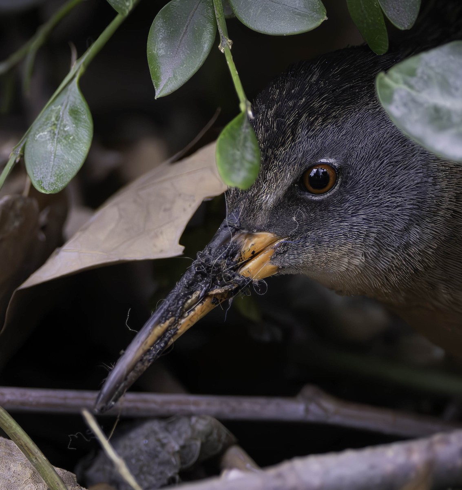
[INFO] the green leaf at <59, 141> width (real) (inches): 0.4
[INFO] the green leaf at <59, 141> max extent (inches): 0.7
